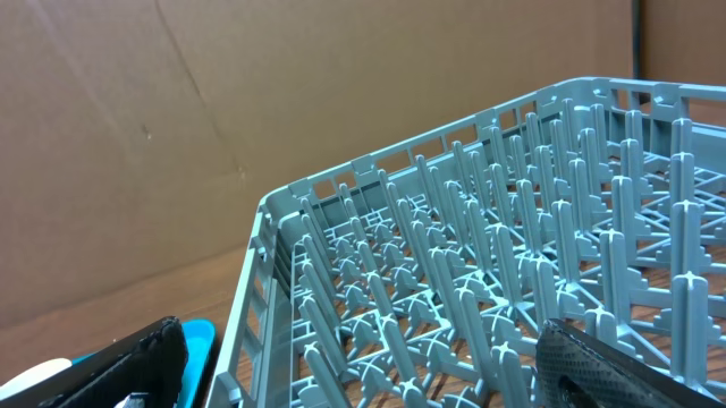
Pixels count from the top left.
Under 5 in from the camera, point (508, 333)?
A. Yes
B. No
B

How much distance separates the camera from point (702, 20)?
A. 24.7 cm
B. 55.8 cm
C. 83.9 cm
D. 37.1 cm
B

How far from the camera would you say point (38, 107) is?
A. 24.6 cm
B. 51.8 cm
B

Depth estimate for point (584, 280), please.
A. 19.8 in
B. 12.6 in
B

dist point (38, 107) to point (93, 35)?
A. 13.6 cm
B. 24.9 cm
A

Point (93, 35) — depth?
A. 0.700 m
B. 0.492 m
B

